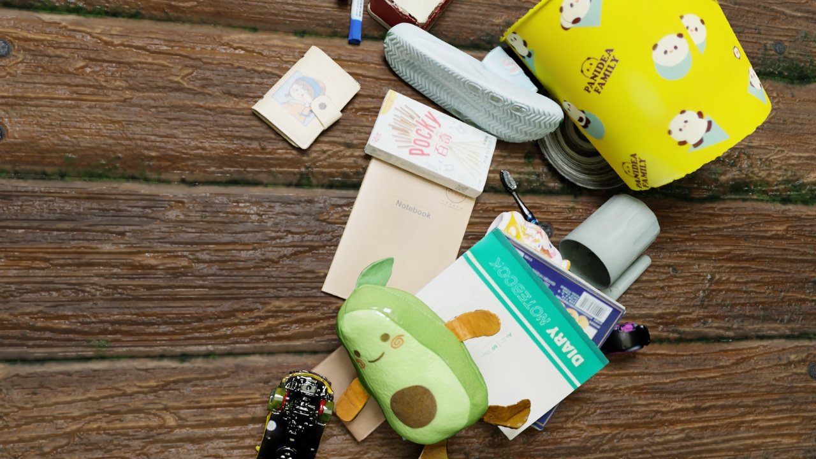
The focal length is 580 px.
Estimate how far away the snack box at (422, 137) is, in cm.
74.6
